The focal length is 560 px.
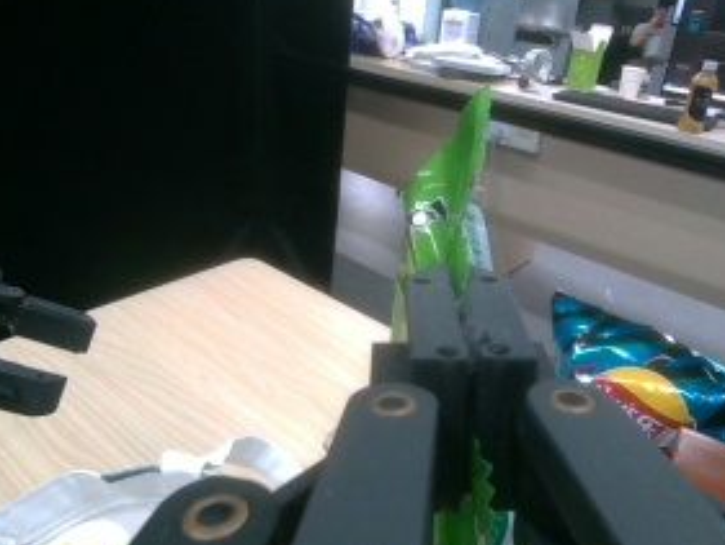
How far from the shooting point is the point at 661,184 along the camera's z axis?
1.394 m

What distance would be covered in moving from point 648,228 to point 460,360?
1574mm

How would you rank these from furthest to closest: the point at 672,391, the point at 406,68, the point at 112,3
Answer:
the point at 406,68 → the point at 112,3 → the point at 672,391

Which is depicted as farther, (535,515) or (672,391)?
(672,391)

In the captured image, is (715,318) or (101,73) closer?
(101,73)

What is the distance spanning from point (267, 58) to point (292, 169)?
0.982 feet

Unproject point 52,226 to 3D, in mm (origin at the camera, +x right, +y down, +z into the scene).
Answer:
(-696, -105, 1311)

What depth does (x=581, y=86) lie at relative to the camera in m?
1.748

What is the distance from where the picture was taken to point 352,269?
2112 mm

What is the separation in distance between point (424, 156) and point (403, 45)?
494mm

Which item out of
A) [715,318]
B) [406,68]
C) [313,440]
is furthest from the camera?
[715,318]

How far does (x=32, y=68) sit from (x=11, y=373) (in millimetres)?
1128

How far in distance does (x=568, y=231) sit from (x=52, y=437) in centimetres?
144.3

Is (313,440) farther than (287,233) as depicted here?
No

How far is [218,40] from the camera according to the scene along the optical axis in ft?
4.788

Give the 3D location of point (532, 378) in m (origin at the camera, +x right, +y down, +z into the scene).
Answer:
(0.024, 0.015, 0.077)

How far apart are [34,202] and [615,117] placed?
1.375m

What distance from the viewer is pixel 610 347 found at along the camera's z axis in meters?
0.319

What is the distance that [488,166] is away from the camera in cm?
170.3

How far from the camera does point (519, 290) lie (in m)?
2.089

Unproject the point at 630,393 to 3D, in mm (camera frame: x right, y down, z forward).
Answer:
(147, 66, 297)

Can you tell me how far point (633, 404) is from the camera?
0.295 meters

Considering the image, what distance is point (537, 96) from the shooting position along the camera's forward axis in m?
1.547
